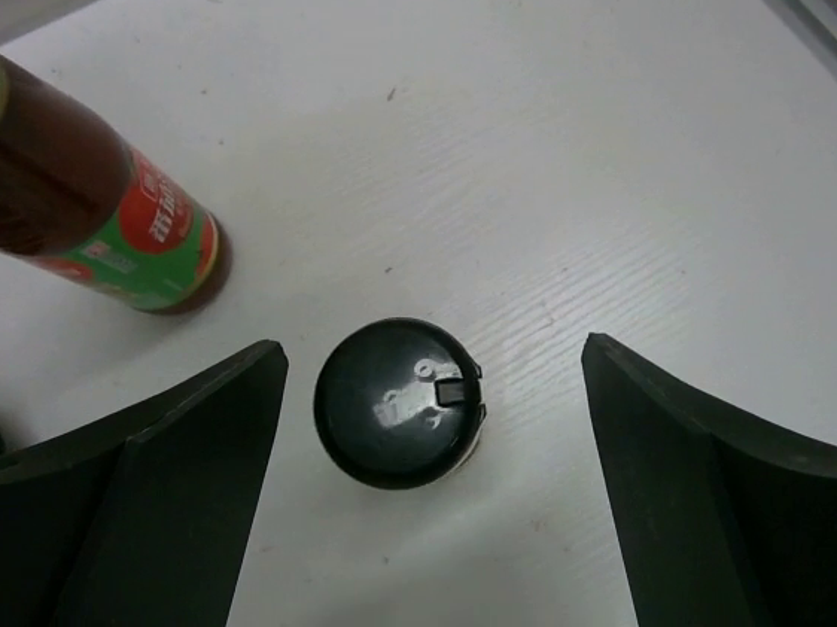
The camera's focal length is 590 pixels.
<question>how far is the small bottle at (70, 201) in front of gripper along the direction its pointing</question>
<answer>4.7 centimetres</answer>
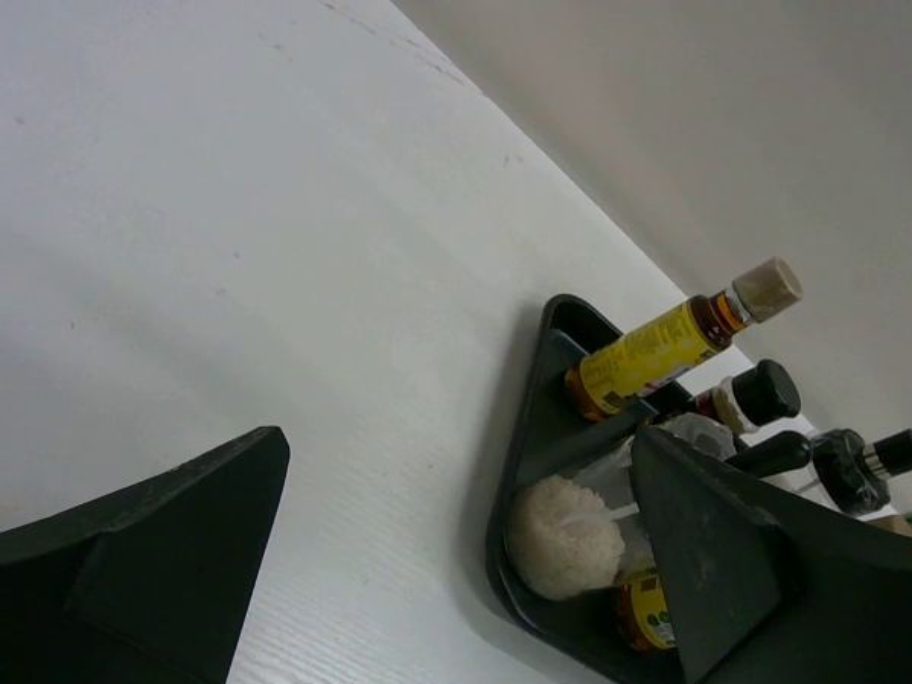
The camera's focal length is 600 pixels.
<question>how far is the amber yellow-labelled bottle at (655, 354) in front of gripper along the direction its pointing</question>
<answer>15.3 centimetres</answer>
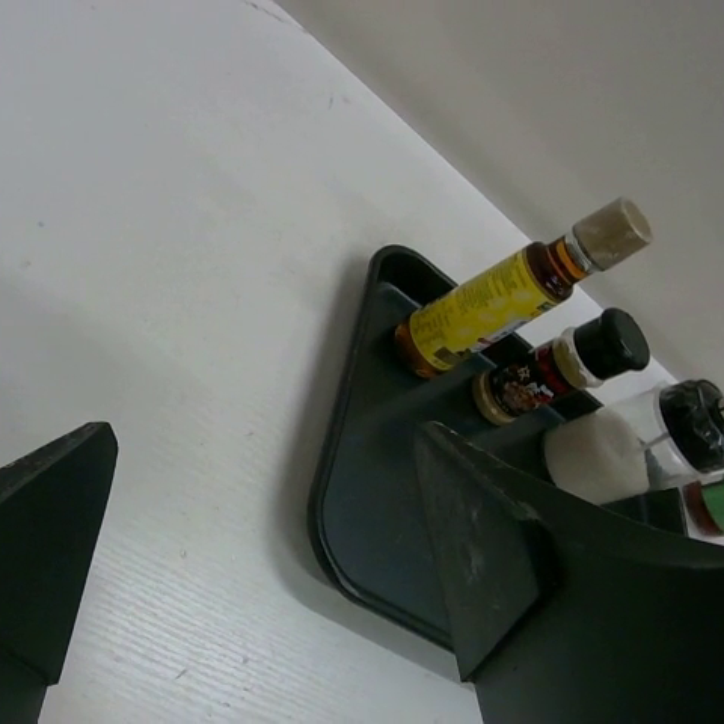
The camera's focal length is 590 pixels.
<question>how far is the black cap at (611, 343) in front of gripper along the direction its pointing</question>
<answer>14.3 centimetres</answer>
